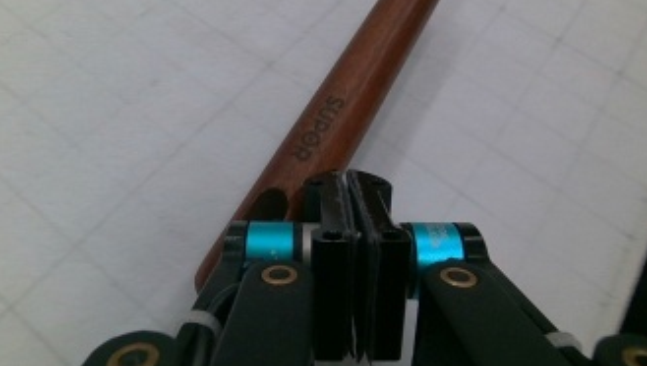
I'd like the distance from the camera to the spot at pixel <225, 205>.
The camera is separated from the spot at pixel <225, 205> by 11.9 cm.

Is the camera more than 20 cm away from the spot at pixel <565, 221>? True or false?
false

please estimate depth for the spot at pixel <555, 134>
The depth of the spot at pixel <555, 134> is 14.2 cm.

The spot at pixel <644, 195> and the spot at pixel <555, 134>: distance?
Straight-line distance, the spot at pixel <644, 195> to the spot at pixel <555, 134>: 3.1 cm.

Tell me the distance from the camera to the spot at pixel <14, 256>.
Along the camera's viewing axis, the spot at pixel <14, 256> is 10.6 cm out.

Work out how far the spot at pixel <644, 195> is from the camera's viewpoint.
The camera sees the spot at pixel <644, 195> at a depth of 13.6 cm.

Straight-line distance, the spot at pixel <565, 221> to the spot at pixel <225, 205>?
In the real scene, the spot at pixel <565, 221> and the spot at pixel <225, 205> are separated by 10.0 cm, point to point.

